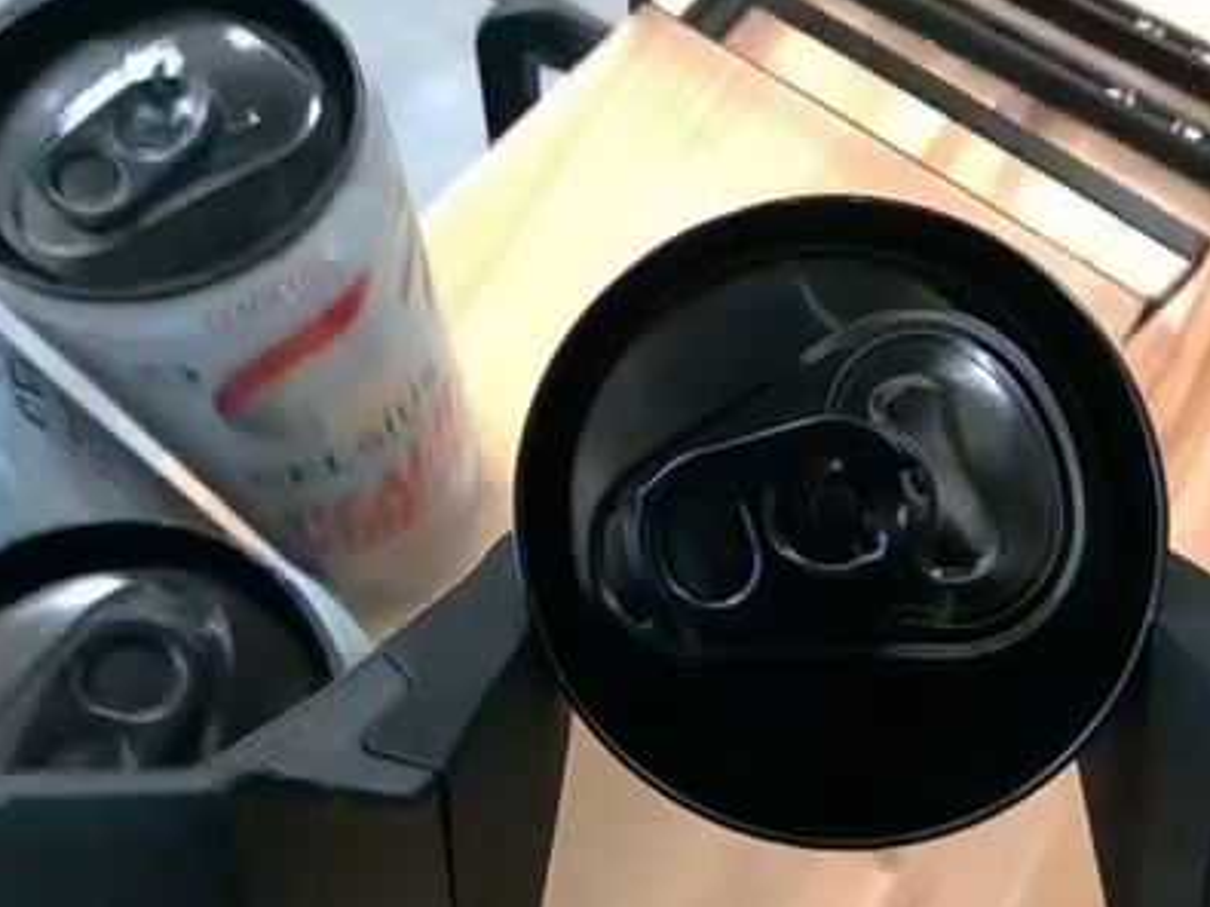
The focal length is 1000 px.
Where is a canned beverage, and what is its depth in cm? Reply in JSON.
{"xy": [170, 182], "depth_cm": 12.3}
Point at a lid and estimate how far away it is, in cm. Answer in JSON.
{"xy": [843, 513], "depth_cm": 8.7}
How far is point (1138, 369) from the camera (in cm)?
47.1
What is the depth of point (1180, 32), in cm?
53.7
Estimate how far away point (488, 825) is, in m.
0.066
